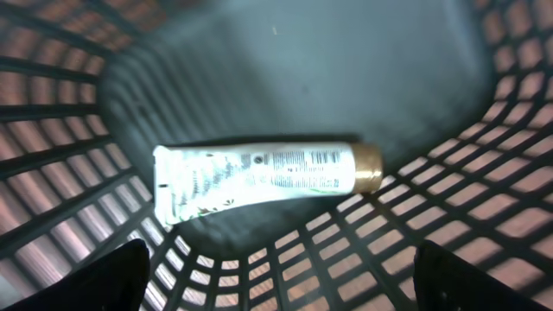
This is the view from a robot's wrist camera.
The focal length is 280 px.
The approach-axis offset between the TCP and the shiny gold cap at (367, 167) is 15.1 centimeters.
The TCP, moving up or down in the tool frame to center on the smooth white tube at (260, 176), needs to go 5.5 centimeters down.
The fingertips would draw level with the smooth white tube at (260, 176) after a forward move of 14.7 centimeters.
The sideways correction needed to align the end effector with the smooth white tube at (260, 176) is 1.5 centimeters left.
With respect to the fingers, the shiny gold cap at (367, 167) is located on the right.
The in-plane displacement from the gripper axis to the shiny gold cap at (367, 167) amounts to 8.1 centimeters right and 4.7 centimeters down.
